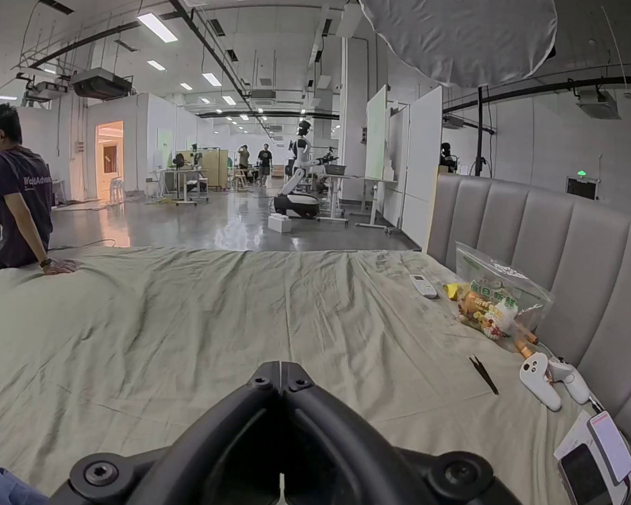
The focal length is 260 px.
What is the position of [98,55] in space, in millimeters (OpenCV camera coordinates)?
(-5345, -5171, 3767)

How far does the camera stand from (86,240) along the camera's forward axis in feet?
8.482

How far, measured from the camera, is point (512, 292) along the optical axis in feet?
1.421

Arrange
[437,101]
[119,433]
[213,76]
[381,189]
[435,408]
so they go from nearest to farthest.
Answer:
[119,433] < [435,408] < [437,101] < [381,189] < [213,76]

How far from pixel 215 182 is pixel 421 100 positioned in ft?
18.046

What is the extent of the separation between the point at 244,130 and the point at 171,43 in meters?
3.224

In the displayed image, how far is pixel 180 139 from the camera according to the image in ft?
20.772

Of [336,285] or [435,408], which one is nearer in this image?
[435,408]

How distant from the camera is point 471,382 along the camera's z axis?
1.270ft

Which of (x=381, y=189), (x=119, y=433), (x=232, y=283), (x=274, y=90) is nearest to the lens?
(x=119, y=433)

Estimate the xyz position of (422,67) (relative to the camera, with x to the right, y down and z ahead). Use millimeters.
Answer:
(513, -829, 940)

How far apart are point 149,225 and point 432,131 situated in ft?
12.987

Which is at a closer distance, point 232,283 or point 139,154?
point 232,283

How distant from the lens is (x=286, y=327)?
0.532m

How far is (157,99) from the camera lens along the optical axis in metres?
5.525

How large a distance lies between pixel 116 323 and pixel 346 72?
20.955 feet

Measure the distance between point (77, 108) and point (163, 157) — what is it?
3.116 metres

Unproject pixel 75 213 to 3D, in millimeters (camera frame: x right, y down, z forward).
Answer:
(-5279, -905, 4095)

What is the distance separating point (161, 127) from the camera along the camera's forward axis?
19.231ft

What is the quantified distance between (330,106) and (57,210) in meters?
7.734

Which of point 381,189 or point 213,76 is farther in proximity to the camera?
point 213,76

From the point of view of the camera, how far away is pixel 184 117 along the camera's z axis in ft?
20.433

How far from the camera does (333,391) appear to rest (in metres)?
0.374
